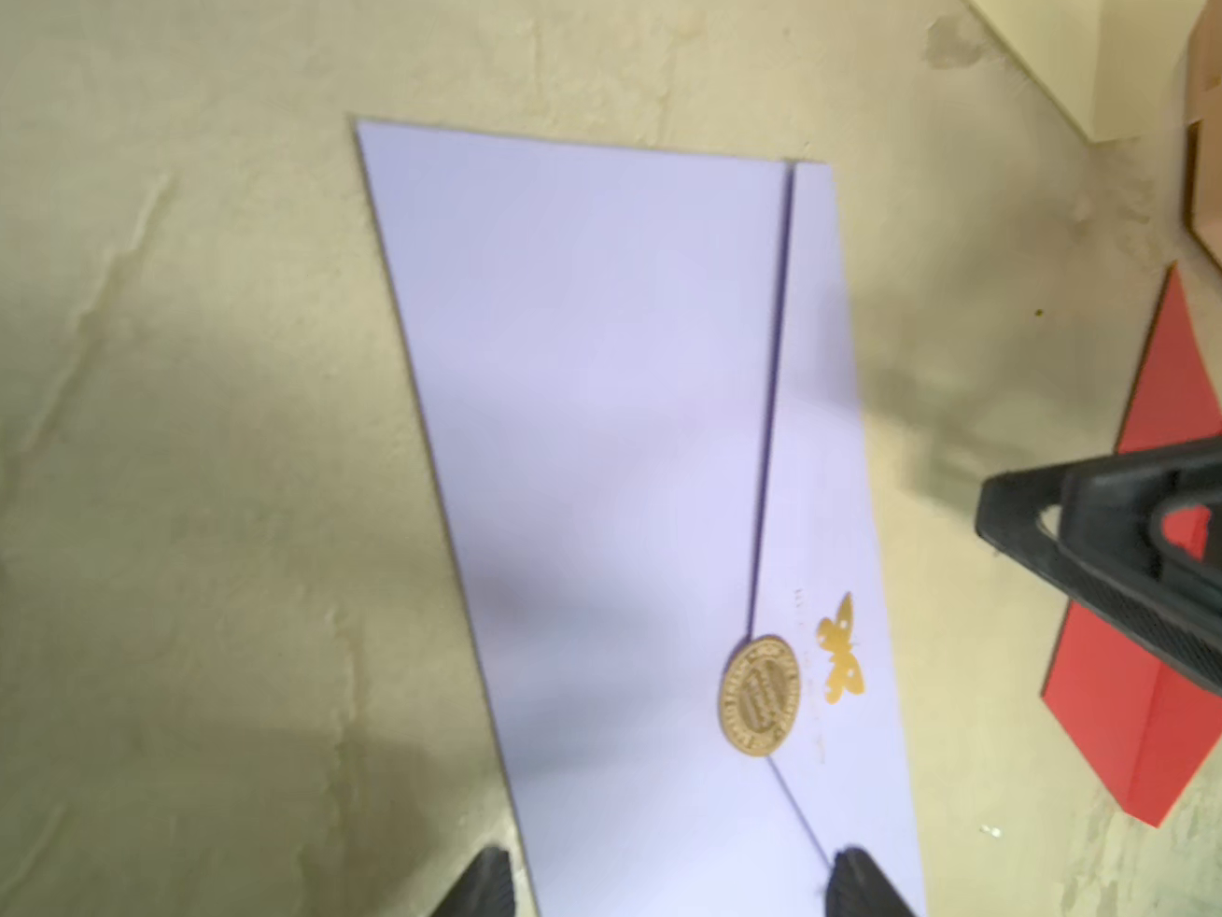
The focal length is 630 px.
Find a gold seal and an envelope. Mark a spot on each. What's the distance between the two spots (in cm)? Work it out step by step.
Gold seal: at (760, 686), depth ≈ 14.5 cm
Envelope: at (624, 309), depth ≈ 12.0 cm
Offset across the image ≈ 7.9 cm
Depth offset = 14.5 − 12.0 = 2.5 cm
Distance = √(offset across the image² + depth offset²) = √(7.9² + 2.5²) = 8.3 cm
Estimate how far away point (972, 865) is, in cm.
20.6
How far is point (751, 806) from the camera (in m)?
0.144
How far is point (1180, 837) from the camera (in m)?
0.339
